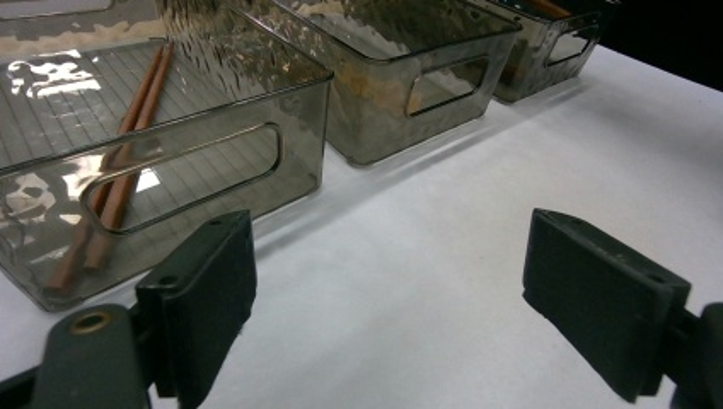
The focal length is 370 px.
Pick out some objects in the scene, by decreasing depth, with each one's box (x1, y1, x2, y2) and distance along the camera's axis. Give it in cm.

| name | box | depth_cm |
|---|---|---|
| transparent gray plastic bin | [471, 0, 619, 102] | 32.4 |
| transparent gray plastic bin | [237, 0, 518, 165] | 21.7 |
| transparent gray plastic bin | [0, 0, 333, 310] | 15.8 |
| brown wooden chopstick | [84, 43, 174, 271] | 15.1 |
| brown wooden chopstick | [43, 46, 164, 295] | 14.8 |

